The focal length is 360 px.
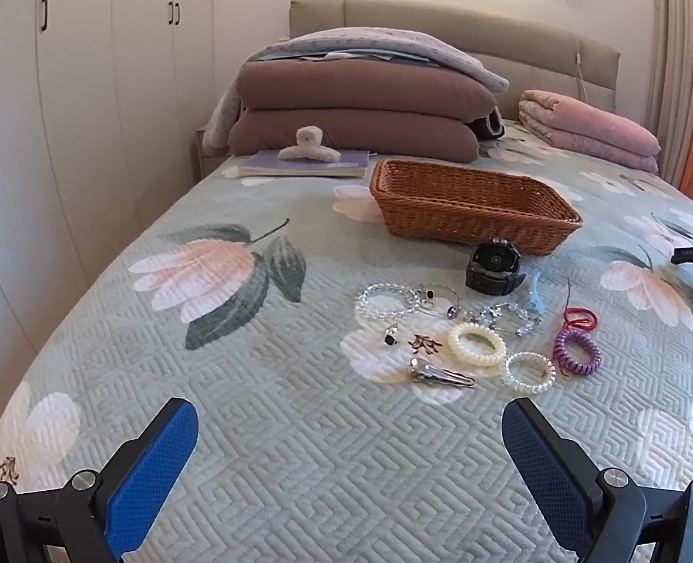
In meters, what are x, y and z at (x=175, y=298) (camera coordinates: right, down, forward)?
(-0.186, 0.017, 0.362)

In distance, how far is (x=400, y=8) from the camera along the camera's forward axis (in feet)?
4.799

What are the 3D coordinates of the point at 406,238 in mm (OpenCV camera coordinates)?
(79, -58, 476)

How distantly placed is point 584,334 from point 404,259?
22.6 cm

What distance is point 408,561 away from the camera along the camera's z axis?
0.165 m

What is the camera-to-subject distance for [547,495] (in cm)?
7.1

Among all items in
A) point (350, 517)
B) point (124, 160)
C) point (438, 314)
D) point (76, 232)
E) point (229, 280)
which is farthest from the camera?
point (124, 160)

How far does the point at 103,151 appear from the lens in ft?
3.563

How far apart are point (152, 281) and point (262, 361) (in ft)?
0.644

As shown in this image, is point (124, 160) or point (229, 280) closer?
point (229, 280)

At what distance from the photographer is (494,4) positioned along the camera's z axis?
147.4cm

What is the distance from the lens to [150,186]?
1.438 m

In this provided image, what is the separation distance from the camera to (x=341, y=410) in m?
0.256

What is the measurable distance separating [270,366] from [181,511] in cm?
14.0

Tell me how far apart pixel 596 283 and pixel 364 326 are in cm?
32.4

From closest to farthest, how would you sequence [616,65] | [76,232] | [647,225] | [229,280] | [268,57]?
[229,280]
[647,225]
[268,57]
[76,232]
[616,65]

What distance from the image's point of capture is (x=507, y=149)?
3.434 ft

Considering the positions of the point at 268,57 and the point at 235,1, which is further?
the point at 235,1

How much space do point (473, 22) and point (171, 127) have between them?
5.348 ft

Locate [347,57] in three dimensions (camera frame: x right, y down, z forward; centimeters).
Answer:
(0.1, -55.7, 77.6)

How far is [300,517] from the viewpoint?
188 millimetres

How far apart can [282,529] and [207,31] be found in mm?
2324

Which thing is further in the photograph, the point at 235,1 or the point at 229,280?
the point at 235,1
